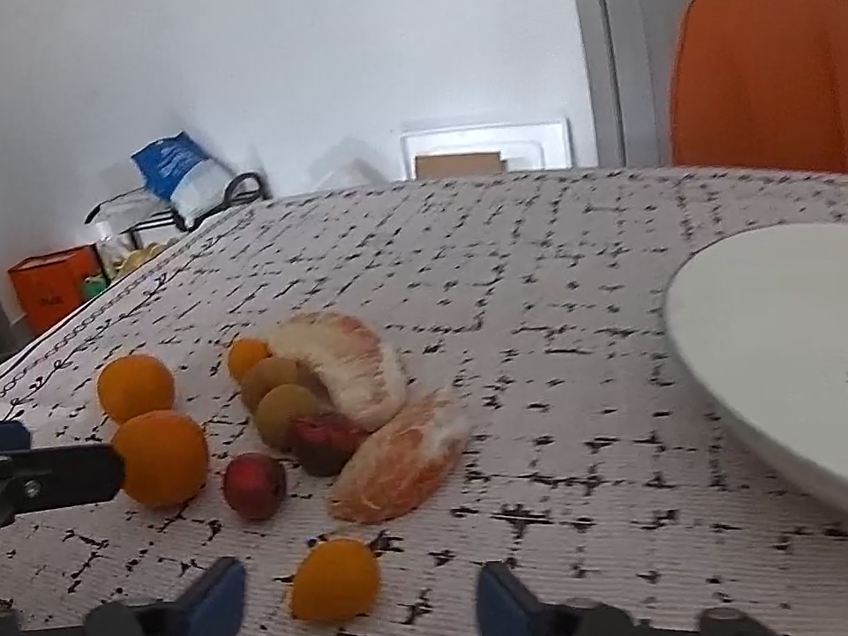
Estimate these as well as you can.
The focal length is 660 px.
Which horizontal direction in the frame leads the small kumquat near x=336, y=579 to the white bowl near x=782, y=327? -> Right.
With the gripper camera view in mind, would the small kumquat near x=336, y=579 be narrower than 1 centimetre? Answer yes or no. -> No.
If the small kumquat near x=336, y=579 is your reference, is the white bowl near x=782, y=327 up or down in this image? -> Up.
